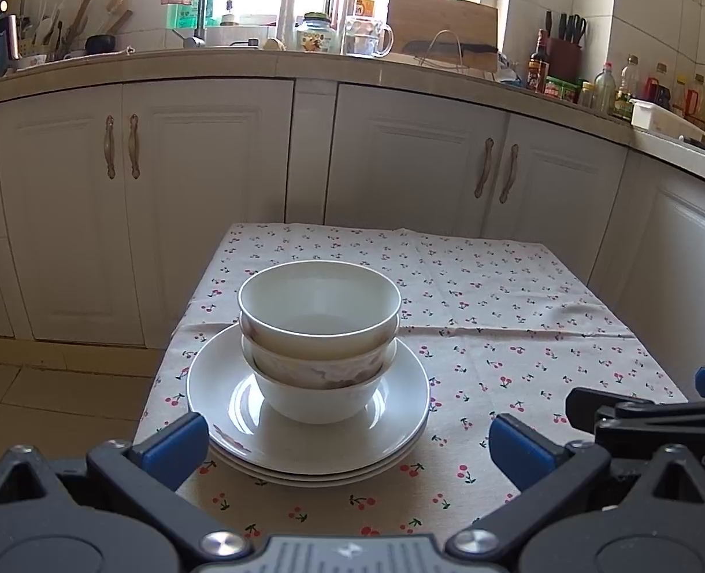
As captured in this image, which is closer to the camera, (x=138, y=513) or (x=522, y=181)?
(x=138, y=513)

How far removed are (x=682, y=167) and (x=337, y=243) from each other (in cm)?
79.4

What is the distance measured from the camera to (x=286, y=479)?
236mm

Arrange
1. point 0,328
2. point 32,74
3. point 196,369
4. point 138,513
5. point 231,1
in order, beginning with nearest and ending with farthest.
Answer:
point 138,513, point 196,369, point 32,74, point 0,328, point 231,1

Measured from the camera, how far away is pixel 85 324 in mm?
1009

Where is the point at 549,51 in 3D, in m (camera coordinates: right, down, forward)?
(0.642, -0.780, 1.156)

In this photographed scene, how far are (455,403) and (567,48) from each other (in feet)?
4.416

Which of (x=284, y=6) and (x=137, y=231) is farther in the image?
(x=284, y=6)

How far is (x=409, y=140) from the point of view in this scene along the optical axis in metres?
0.885

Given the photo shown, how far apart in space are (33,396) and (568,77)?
1.918 metres

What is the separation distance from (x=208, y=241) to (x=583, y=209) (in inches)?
36.75

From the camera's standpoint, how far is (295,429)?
0.966 feet

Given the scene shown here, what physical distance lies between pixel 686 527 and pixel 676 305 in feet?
3.259

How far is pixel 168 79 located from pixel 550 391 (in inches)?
33.86

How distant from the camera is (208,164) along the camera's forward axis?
861mm

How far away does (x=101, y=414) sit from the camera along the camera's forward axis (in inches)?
38.04

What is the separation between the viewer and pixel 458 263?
634mm

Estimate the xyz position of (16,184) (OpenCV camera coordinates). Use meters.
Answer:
(-0.818, -0.266, 0.797)

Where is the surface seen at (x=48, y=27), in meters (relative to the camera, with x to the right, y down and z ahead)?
(-0.961, -0.851, 0.928)

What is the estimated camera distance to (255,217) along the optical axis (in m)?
0.932

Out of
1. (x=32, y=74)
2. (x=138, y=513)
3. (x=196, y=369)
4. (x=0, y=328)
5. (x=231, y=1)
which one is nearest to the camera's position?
(x=138, y=513)

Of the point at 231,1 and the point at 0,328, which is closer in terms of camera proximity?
the point at 0,328

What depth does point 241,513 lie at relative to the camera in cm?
24.8
